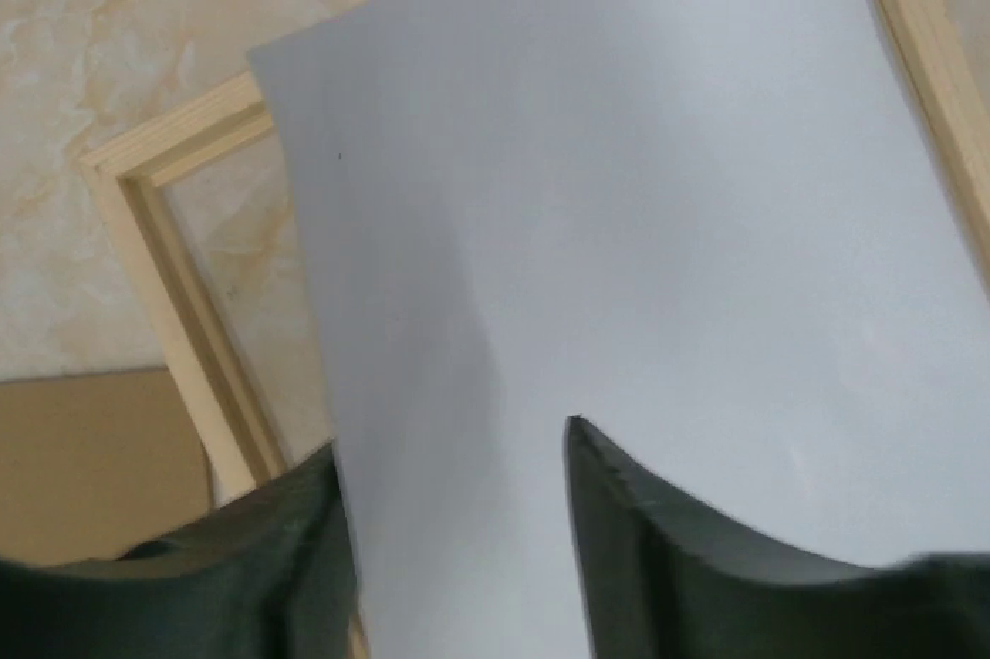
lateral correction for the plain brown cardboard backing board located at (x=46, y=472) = left
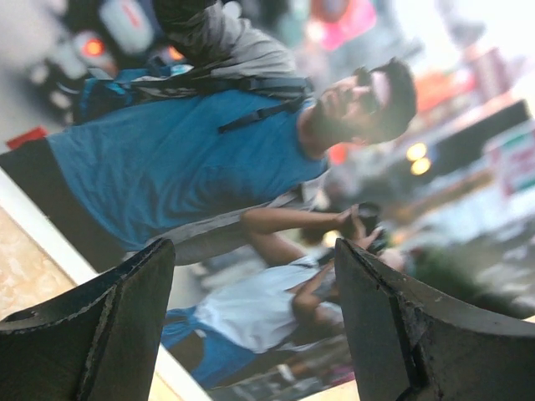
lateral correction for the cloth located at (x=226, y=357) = left
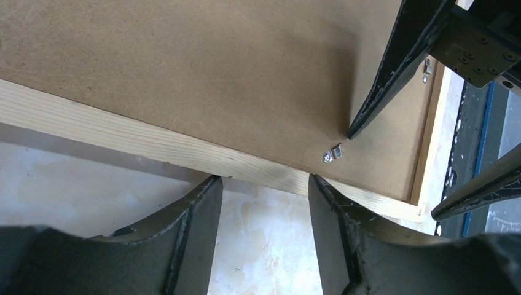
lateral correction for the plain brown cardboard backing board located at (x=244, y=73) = left
